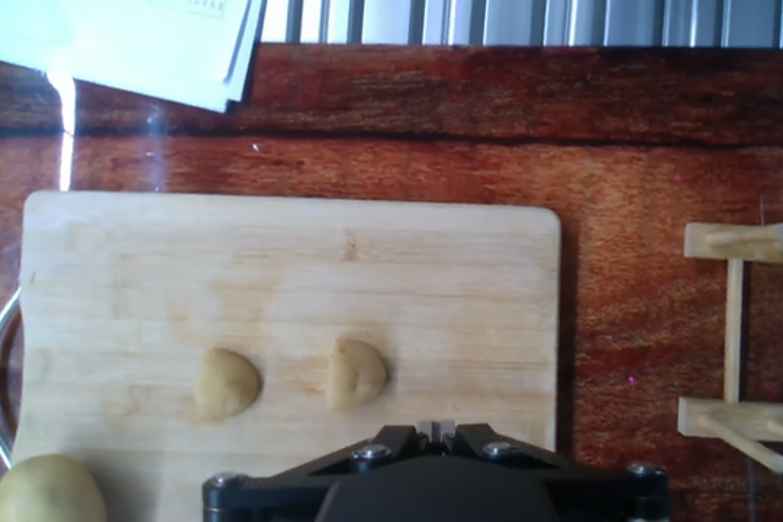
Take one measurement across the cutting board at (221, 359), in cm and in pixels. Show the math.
Real size ~ 32.8 cm
Edge pixels: (24, 354), (554, 368)
Size in pixels = sqrt((554 - 24)**2 + (368 - 354)**2) = 530 px
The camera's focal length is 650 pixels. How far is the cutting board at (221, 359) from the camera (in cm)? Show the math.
Distance = focal length * real size / size in pixels = 650 * 32.8 / 530 = 40.2 cm
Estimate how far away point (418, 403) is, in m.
0.406
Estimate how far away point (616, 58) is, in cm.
43.1
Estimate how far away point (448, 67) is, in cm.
43.0
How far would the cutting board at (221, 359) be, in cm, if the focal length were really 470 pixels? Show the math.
Distance = focal length * real size / size in pixels = 470 * 32.8 / 530 = 29.1 cm
